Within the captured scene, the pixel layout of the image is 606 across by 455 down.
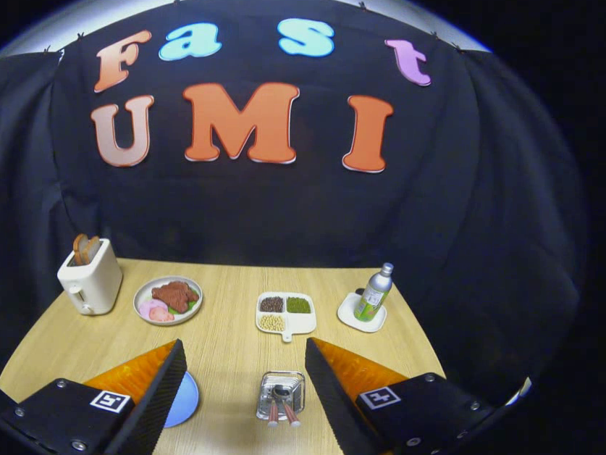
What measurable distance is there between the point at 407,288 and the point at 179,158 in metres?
1.119

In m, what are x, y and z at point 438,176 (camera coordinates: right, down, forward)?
(0.527, -0.227, 0.777)

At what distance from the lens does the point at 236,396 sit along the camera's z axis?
33.0 centimetres

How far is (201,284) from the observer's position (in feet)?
2.148

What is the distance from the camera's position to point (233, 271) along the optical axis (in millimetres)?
748

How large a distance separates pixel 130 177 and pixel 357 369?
91.7cm

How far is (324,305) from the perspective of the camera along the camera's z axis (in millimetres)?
637

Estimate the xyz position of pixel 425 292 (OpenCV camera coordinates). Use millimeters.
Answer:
(630, 338, 1032)

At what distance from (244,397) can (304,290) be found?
0.404 metres

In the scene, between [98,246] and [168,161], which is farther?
[168,161]

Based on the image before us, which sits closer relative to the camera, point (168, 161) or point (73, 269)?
point (73, 269)

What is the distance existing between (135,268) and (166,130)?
0.564 m

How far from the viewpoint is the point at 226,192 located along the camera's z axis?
2.460 ft

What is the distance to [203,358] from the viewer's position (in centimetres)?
40.6

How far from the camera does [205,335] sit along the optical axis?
0.472 m

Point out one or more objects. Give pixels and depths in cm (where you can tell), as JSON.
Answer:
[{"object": "blue plate", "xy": [184, 399], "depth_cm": 28.7}, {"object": "wire cutlery holder", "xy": [280, 394]}, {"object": "bottle", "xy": [374, 292], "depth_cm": 52.1}, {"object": "small white tray", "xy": [371, 324], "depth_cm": 56.1}, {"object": "wooden table", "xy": [232, 340], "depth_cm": 47.4}, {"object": "white toaster", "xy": [90, 282], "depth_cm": 38.4}]

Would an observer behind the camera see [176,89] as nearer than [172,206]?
Yes

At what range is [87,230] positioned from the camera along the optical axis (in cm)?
73.3
